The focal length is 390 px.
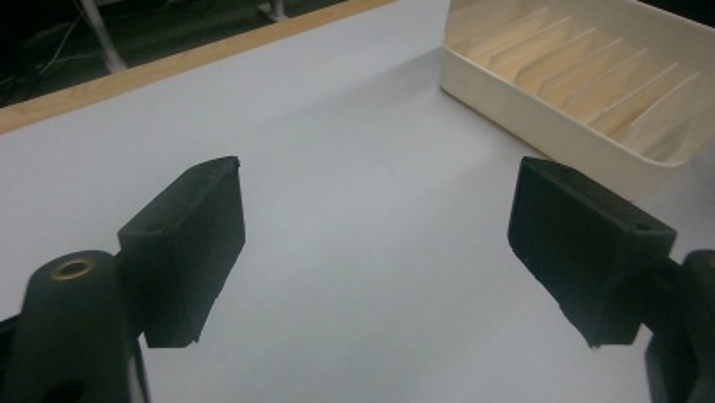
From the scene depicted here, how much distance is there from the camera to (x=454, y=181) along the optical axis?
321mm

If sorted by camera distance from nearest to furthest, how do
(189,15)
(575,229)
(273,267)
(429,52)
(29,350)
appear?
(29,350) < (575,229) < (273,267) < (429,52) < (189,15)

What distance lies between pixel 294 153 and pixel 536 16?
0.285 meters

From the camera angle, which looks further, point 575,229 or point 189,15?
point 189,15

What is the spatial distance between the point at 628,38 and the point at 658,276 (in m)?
0.384

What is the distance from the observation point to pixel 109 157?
12.59 inches

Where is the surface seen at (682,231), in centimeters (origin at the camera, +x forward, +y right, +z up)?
(29.8, 25.0, -2.3)

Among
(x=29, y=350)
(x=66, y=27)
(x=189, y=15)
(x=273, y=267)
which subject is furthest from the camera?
(x=189, y=15)

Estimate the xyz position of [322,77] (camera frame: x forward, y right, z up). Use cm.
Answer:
(41.3, -3.7, 13.4)

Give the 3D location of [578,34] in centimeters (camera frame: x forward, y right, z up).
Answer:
(39.0, 22.4, 17.0)

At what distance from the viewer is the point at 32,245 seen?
261 mm

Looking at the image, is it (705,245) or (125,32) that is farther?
(125,32)

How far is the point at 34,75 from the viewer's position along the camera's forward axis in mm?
1440

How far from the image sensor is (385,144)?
0.348 m

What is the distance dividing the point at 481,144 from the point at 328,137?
0.458 feet

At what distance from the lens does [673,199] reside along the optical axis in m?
0.320

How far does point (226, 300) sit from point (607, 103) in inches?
14.48

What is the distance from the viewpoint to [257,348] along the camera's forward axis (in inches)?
8.85

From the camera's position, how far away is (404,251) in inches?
10.82

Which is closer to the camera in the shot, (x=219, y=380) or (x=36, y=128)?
(x=219, y=380)

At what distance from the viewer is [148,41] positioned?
1.703 metres

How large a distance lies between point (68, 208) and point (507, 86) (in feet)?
1.184

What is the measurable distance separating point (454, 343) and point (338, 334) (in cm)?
7.0
